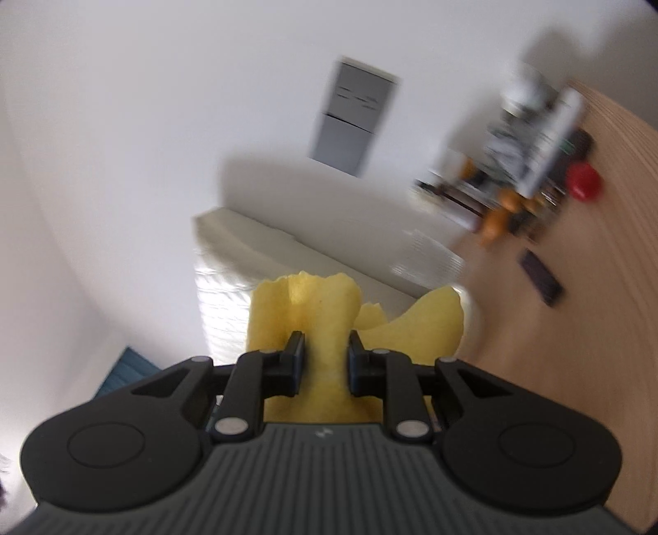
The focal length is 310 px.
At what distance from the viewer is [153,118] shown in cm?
53.4

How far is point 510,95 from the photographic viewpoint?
0.910ft

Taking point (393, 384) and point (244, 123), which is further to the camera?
point (244, 123)

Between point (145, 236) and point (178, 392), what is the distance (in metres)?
0.933

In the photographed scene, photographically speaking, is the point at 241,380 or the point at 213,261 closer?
the point at 241,380

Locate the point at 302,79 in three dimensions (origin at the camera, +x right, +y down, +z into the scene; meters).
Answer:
(-0.036, -0.286, 0.409)

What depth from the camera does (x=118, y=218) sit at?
2.687 ft

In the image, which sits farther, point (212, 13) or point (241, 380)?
point (212, 13)

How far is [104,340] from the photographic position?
5.619ft

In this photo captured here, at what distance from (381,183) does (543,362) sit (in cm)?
38.6

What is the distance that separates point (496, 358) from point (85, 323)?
2.073m

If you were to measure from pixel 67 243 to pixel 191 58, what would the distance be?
125.4 centimetres

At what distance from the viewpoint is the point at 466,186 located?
0.367 meters

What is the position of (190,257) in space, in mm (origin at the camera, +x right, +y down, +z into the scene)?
(-381, -27, 815)

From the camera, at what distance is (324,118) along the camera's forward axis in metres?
0.445

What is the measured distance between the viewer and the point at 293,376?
0.091 metres

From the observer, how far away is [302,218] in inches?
23.72

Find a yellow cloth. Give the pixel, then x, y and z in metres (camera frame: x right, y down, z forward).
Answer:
(324, 312), at (0.000, 0.019, 0.128)
